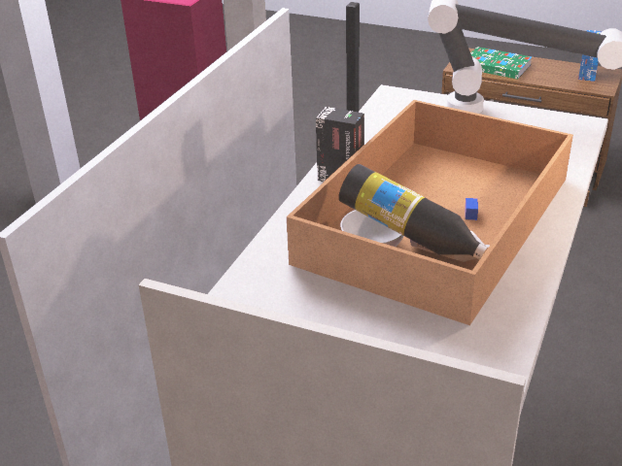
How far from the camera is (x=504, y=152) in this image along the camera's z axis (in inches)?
80.71

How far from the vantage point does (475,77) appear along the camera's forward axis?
222.9 cm

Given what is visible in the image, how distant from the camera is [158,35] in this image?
10.568 feet

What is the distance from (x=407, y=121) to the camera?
2.098 metres

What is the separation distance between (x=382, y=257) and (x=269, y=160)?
3.345 ft

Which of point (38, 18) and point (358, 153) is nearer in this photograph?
point (358, 153)

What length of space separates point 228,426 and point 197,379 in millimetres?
116

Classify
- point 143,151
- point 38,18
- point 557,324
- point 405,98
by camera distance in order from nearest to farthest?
point 143,151, point 405,98, point 557,324, point 38,18

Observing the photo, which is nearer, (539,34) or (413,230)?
(413,230)

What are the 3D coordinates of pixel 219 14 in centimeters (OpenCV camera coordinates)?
(-35.7, -85.1, 330.3)

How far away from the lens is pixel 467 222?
6.131ft

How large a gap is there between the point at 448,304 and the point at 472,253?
124 millimetres

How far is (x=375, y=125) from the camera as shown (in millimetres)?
2265

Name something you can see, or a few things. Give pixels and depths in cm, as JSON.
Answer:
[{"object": "bottle", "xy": [408, 214], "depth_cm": 166.5}, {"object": "block", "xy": [471, 209], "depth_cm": 186.0}]

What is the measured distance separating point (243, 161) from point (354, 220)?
0.664 metres

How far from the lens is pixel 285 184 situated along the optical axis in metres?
2.722

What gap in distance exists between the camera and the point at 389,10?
5.053 meters

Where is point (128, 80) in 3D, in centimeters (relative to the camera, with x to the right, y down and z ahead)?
(-98.0, -82.4, 457.4)
